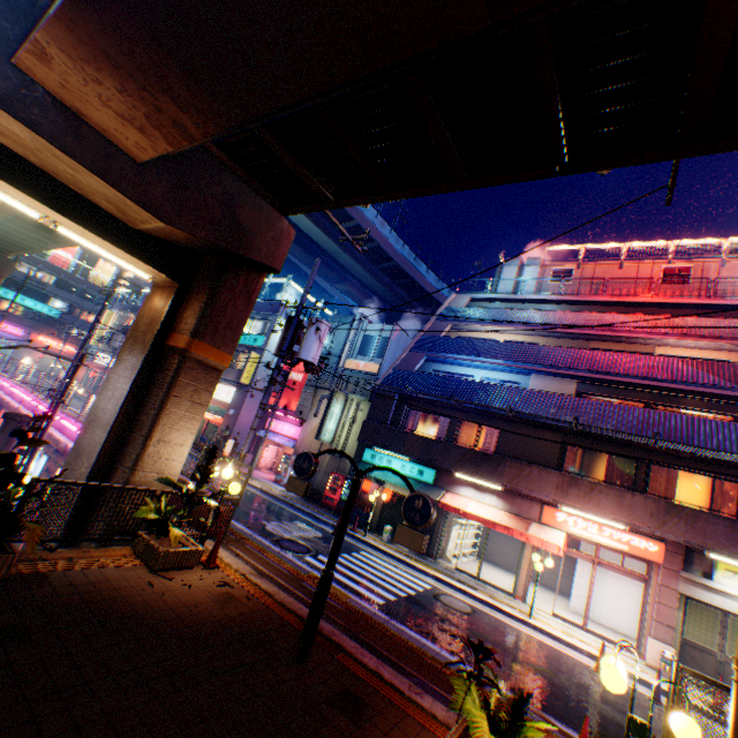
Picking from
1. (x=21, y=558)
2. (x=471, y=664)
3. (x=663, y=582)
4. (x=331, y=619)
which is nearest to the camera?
(x=21, y=558)

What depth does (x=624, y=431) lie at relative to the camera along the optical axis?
43.5ft

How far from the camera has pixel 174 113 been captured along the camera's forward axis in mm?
5941

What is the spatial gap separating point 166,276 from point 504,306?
22.6 m

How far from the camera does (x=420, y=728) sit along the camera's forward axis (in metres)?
5.47

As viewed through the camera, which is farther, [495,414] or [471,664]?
[495,414]

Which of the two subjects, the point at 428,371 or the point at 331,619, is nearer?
the point at 331,619

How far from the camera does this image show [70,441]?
1608cm

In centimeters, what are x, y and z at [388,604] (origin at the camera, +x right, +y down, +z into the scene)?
(56, 691, 1081)

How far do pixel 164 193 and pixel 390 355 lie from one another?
60.5 feet

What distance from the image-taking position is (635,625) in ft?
50.2

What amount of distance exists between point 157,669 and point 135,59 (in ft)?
27.4

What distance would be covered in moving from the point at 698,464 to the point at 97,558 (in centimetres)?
1881

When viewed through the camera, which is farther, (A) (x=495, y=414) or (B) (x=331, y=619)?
(A) (x=495, y=414)

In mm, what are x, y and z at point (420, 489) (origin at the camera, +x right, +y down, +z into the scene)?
(2510, 5893, 18047)

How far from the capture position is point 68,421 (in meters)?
17.4

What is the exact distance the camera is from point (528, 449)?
666 inches

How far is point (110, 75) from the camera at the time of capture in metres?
5.60

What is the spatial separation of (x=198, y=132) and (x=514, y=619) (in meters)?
16.8

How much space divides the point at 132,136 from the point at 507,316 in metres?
21.1

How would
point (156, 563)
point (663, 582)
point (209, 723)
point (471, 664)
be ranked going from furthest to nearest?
point (663, 582) → point (471, 664) → point (156, 563) → point (209, 723)

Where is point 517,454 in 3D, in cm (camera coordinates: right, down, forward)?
(685, 397, 1706)

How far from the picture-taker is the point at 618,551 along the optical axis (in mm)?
14289
